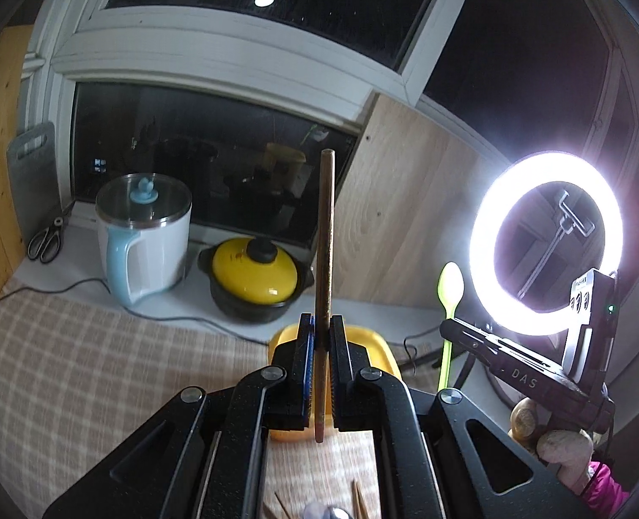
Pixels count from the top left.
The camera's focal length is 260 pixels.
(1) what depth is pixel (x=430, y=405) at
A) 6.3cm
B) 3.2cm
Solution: A
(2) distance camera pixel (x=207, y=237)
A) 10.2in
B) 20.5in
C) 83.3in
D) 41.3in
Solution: B
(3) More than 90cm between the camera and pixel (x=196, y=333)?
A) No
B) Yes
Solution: A
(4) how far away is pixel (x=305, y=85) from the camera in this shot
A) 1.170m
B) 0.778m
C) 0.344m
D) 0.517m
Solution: C
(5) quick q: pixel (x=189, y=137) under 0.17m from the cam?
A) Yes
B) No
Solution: B
